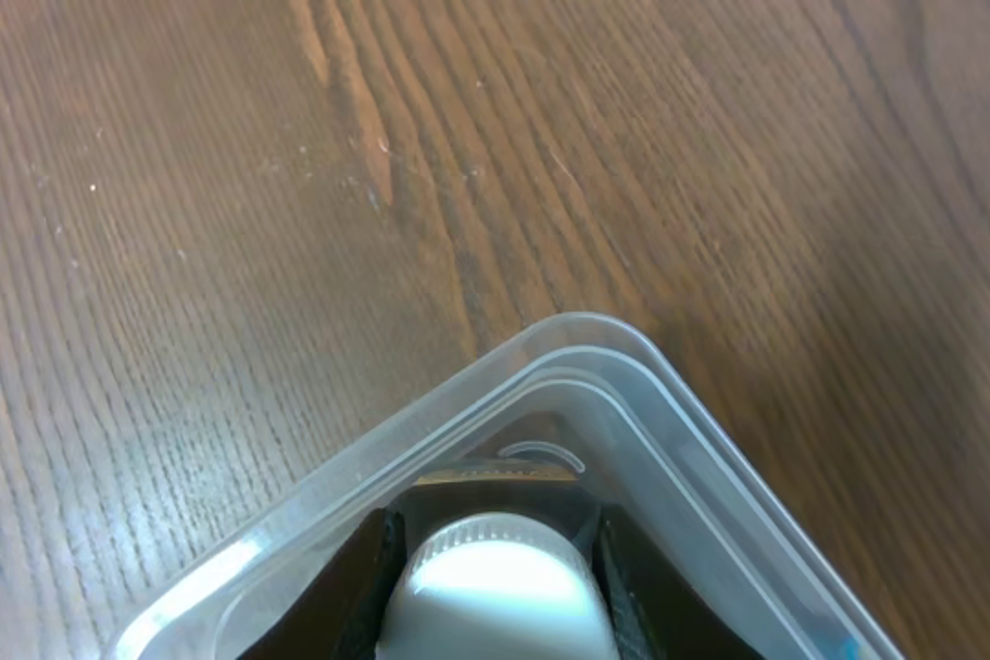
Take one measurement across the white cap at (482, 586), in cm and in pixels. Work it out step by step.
Physical span ≈ 2.6 cm
Opposite edges: (396, 586), (596, 586)
Apparent span = 596 − 396 = 200 px
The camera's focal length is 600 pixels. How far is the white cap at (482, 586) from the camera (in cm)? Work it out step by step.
Distance = focal length × physical span ÷ apparent span = 600 × 2.6 ÷ 200 = 7.8 cm
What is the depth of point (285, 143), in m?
0.241
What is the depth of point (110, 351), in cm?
22.4
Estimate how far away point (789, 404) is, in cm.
22.0
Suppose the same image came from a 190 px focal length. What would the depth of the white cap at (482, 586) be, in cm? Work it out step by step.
Distance = focal length × physical span ÷ apparent span = 190 × 2.6 ÷ 200 = 2.5 cm
